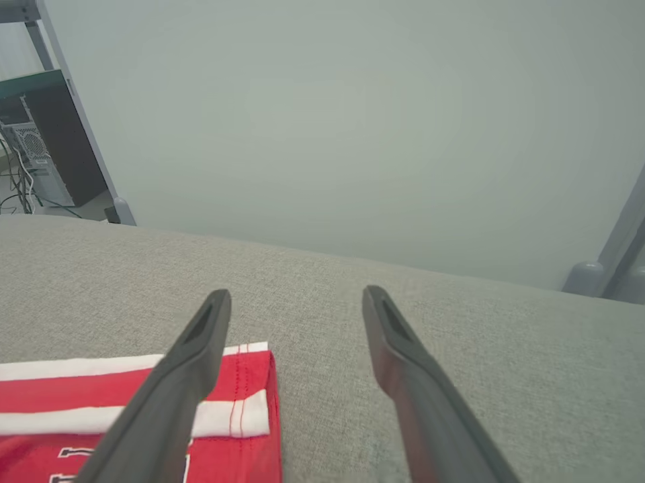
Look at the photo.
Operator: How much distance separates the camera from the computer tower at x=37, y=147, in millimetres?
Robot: 1156 millimetres
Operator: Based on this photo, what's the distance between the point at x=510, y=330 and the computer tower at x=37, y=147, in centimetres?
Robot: 156.5 centimetres
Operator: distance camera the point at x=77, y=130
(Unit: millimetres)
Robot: 1324 millimetres
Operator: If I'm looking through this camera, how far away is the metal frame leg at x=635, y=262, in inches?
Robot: 18.5 inches
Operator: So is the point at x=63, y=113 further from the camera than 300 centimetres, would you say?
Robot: No
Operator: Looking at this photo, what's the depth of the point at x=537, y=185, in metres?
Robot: 0.472 metres
